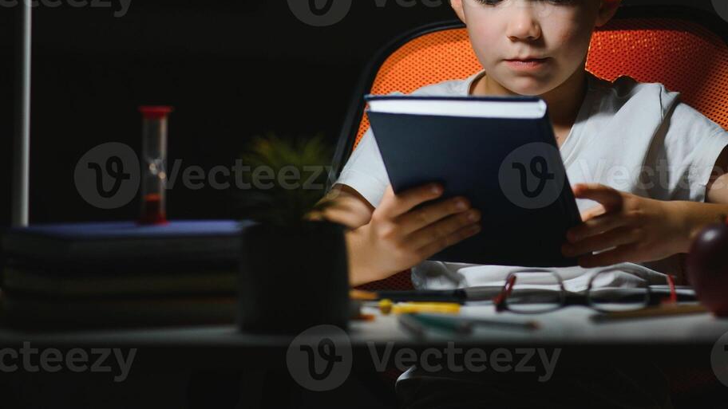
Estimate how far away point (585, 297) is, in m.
2.678
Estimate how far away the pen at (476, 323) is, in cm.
252.5
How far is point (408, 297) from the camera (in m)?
2.724
